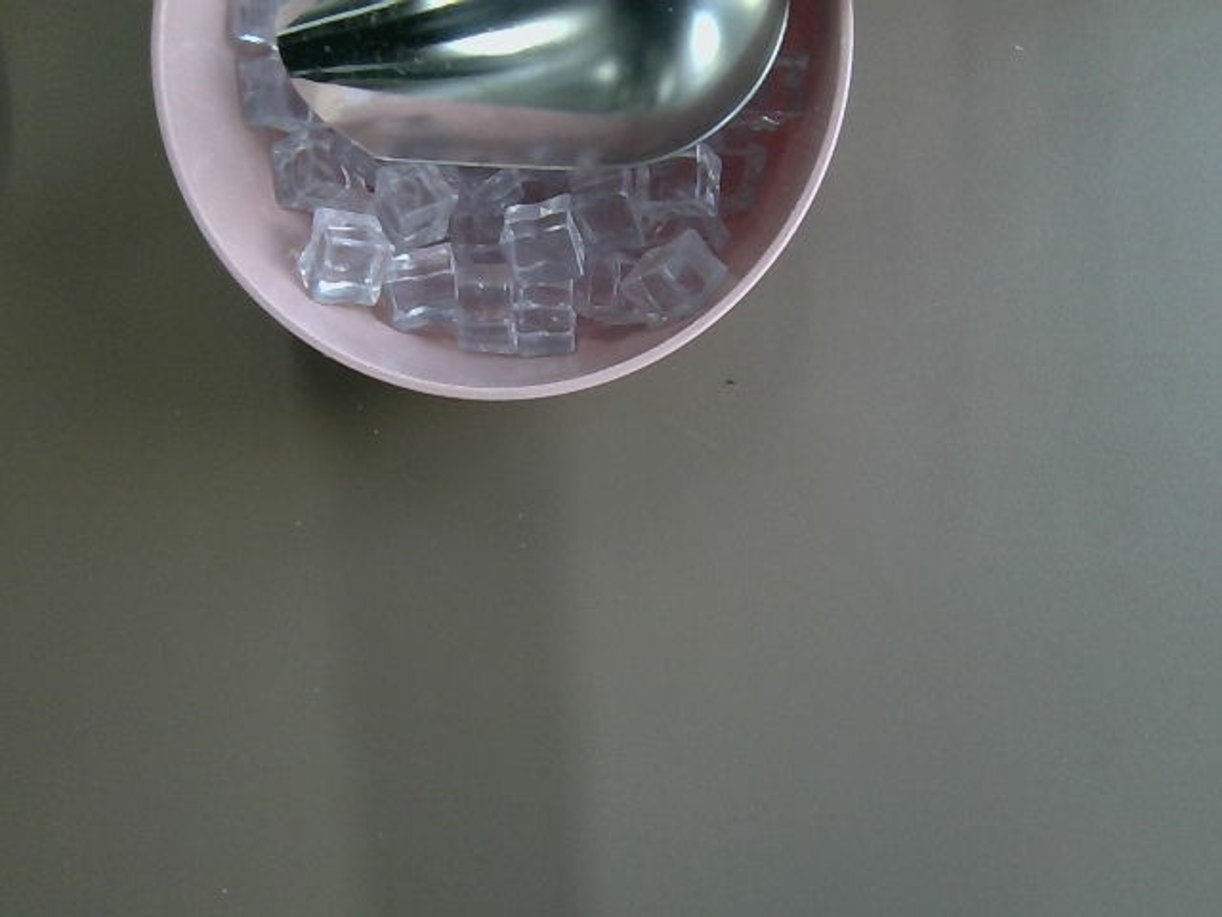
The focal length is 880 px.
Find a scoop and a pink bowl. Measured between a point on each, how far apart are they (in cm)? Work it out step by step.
Scoop: at (545, 85), depth ≈ 24.8 cm
Pink bowl: at (218, 157), depth ≈ 27.0 cm
Difference across the image ≈ 10.2 cm
Depth difference = 27.0 - 24.8 = 2.2 cm
Total distance = sqrt(difference across the image^2 + depth difference^2) = sqrt(10.2^2 + 2.2^2) = 10.4 cm
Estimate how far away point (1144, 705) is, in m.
0.338
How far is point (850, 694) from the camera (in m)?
0.345
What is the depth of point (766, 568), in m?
0.345
